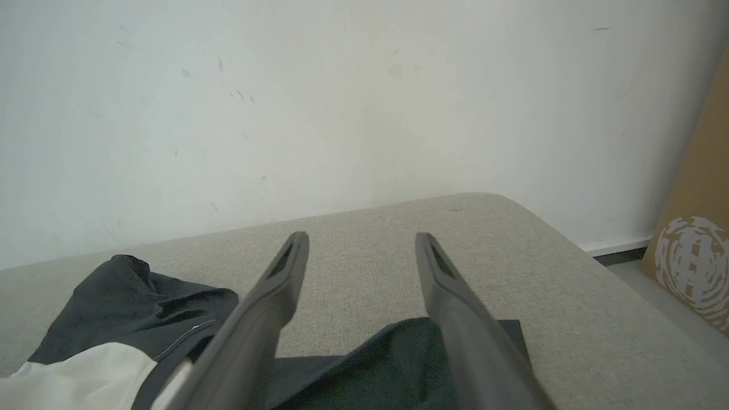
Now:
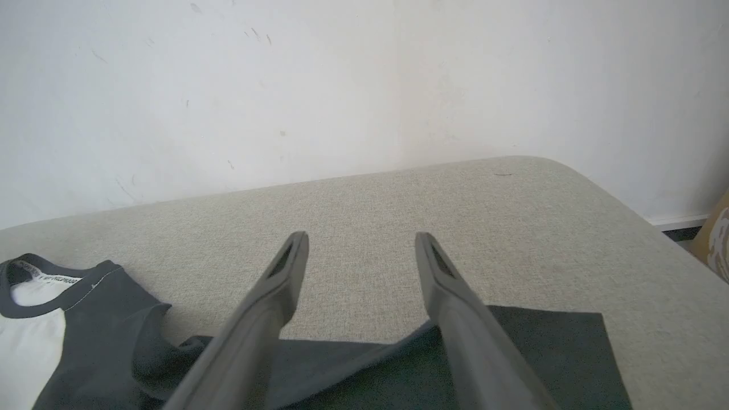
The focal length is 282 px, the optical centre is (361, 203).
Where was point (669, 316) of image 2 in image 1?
[578, 321]
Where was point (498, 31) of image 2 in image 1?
[447, 89]
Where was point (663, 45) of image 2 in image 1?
[586, 95]
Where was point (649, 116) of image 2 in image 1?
[584, 153]
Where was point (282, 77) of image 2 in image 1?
[264, 129]
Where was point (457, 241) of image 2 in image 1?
[412, 268]
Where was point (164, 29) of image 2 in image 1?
[158, 90]
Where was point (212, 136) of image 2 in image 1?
[198, 182]
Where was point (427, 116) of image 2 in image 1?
[393, 160]
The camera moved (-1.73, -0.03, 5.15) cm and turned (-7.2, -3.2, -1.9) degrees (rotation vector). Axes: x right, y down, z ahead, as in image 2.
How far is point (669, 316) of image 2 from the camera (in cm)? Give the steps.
Same point in image 1: (578, 321)
Lens distortion: too large to triangulate
Estimated depth ≈ 18.1 cm
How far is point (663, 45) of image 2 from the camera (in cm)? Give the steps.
Same point in image 1: (586, 95)
Lens distortion: too large to triangulate
Estimated depth ≈ 41.7 cm
